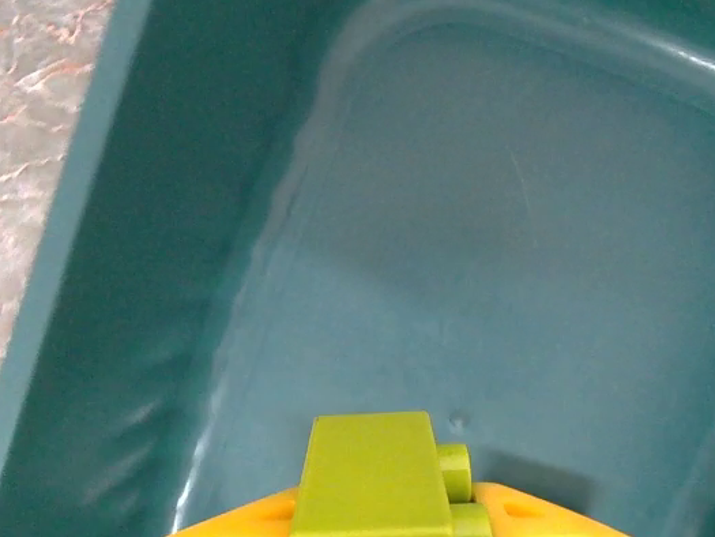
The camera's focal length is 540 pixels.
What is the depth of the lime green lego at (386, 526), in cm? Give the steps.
Physical size ~ 2.5 cm
Edges: (292, 526), (490, 526)
Size in the image = 490 - 292 = 198 px
Distance from the camera = focal length * physical size / size in the image = 540 * 2.5 / 198 = 6.8 cm
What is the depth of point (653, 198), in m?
0.135
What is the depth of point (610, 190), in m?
0.135
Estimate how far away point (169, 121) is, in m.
0.093
